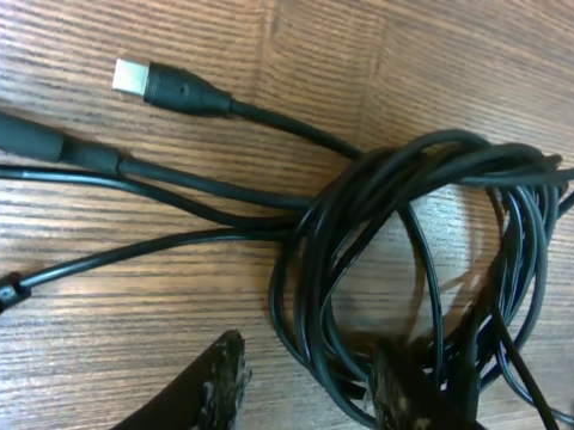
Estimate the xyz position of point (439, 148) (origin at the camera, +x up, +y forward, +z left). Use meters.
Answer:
(0.024, 0.135, -0.054)

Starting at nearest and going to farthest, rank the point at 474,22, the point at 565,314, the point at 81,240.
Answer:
1. the point at 81,240
2. the point at 474,22
3. the point at 565,314

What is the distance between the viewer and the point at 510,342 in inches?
5.78

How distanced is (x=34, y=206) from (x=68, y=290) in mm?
24

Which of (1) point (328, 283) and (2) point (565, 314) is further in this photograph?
(2) point (565, 314)

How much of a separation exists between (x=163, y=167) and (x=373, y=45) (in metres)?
0.076

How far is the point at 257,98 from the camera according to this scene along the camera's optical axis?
0.372 feet

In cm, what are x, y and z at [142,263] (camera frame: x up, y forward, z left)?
(-1.4, 11.1, 4.0)

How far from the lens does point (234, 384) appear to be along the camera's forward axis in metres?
0.089

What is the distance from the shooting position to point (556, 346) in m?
0.192

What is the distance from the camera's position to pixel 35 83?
0.095 meters

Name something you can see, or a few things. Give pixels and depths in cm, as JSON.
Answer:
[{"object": "silver-tipped plug", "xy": [134, 79], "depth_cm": 10.1}, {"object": "coil", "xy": [432, 227], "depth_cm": 14.6}]

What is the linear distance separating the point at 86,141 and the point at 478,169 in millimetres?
116

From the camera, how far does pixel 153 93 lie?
0.102 meters

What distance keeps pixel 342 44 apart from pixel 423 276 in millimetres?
91

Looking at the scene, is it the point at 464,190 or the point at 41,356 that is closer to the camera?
the point at 41,356

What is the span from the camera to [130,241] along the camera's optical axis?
0.358 feet

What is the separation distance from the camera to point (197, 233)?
0.374 feet
